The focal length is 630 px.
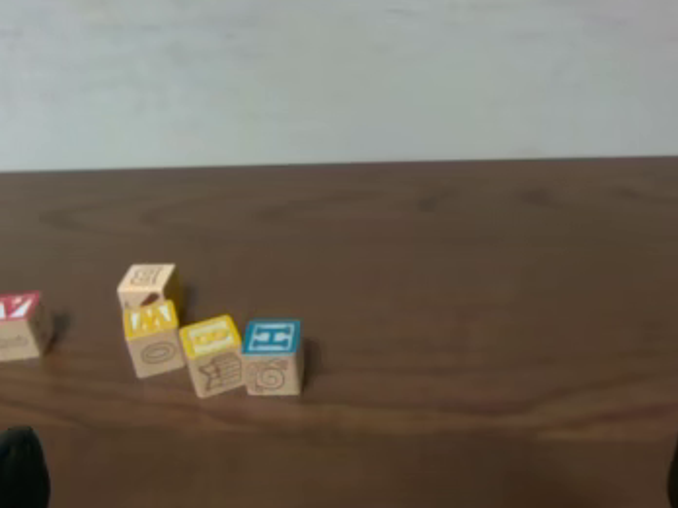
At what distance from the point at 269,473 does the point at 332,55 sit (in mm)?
381

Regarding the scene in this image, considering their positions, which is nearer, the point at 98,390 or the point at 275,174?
the point at 98,390

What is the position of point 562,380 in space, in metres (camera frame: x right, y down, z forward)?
(0.121, 0.069, 0.343)

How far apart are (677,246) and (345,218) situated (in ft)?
0.812

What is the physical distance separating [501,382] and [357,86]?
32.5 centimetres

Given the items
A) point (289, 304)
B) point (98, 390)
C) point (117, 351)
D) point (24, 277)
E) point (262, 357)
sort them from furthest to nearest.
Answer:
point (24, 277)
point (289, 304)
point (117, 351)
point (98, 390)
point (262, 357)

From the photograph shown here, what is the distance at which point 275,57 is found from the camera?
22.30 inches

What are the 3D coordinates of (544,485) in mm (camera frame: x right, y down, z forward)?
(93, 105, 286)

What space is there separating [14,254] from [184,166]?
0.186 m

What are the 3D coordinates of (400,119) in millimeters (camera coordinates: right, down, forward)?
(57, -124, 583)

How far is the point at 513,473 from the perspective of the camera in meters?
0.293

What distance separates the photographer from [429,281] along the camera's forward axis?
432 millimetres

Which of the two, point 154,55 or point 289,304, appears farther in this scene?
point 154,55

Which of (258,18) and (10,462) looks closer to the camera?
(10,462)

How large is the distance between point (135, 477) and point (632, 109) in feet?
1.621

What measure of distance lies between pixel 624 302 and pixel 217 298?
26.5 cm

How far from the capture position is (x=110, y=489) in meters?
0.302

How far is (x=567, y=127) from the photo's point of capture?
0.568 m

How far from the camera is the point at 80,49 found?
585mm

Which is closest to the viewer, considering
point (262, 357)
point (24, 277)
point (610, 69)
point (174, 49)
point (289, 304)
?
point (262, 357)

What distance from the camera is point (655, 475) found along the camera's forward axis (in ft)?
0.938

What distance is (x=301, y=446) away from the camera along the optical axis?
0.317 metres

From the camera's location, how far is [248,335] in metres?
0.345
